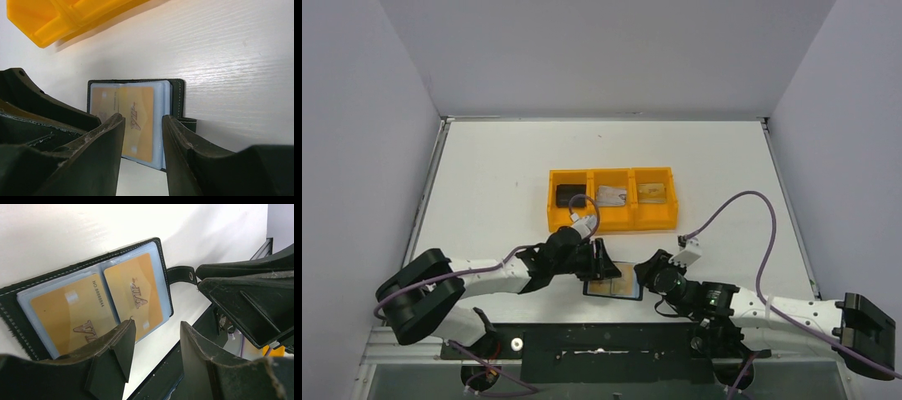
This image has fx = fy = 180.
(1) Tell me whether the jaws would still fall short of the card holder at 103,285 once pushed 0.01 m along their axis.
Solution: Yes
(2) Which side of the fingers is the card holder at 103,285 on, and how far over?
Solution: Left 0.048 m
